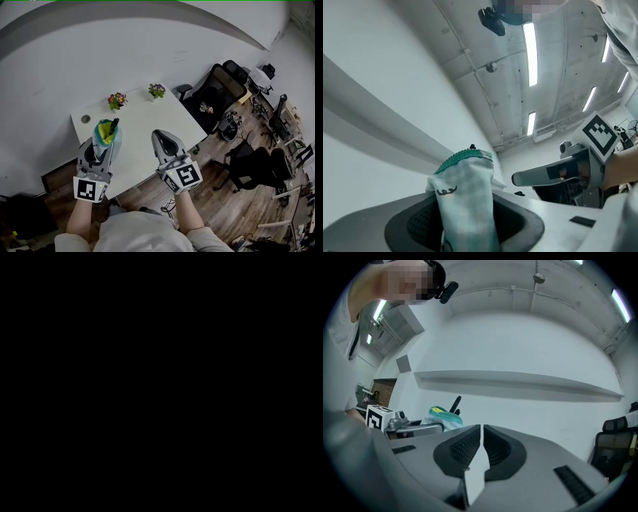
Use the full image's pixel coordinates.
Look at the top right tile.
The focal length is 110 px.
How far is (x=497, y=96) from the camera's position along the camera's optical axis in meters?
2.893

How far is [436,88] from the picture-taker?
93.8cm

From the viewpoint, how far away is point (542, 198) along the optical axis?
0.175m

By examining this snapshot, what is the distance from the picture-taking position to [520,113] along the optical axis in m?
3.640

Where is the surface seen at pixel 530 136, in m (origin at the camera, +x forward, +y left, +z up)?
(4.999, -2.429, -0.469)

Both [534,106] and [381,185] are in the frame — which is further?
[534,106]

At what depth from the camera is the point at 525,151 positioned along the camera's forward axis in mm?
4958

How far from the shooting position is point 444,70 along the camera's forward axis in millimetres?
1621

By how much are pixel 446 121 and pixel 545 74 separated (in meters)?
3.212

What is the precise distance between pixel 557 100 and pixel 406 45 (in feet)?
15.243

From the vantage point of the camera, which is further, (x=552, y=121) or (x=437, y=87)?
(x=552, y=121)

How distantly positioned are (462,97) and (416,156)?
180.5cm

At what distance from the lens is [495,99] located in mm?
2950

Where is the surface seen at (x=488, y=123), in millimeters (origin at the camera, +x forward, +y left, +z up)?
(3334, -252, 89)

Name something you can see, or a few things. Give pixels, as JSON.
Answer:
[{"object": "pencil pouch", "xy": [465, 187]}]

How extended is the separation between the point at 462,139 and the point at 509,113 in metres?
2.760

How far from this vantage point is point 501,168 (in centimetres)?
428.8

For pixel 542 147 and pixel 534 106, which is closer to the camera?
pixel 534 106
